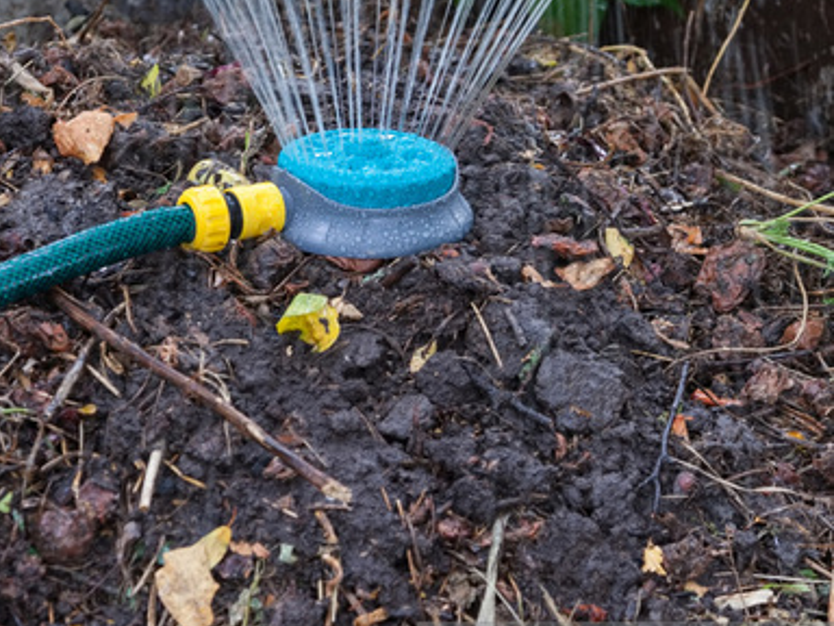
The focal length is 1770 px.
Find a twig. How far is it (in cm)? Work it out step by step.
Position in the image: (203, 398)
Edges: (51, 292), (350, 501)
Apparent span = √((350 - 51)² + (501 - 292)²) = 365 px
Actual span ≈ 17.1 cm
Distance = focal length × actual span / apparent span = 1770 × 17.1 / 365 = 82.9 cm
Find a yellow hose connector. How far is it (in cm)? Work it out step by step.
Position in the image: (233, 214)
Edges: (196, 220), (285, 205)
Apparent span = √((285 - 196)² + (220 - 205)²) = 90 px
Actual span ≈ 4.7 cm
Distance = focal length × actual span / apparent span = 1770 × 4.7 / 90 = 92.4 cm
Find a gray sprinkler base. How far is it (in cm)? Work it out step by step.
Position in the image: (370, 222)
Edges: (287, 218), (470, 229)
Apparent span = √((470 - 287)² + (229 - 218)²) = 183 px
Actual span ≈ 9.6 cm
Distance = focal length × actual span / apparent span = 1770 × 9.6 / 183 = 92.9 cm
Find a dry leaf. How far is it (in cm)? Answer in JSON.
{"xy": [192, 581], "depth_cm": 78.6}
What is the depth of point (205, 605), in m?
0.780
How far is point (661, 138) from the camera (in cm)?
108.8
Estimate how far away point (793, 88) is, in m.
1.223
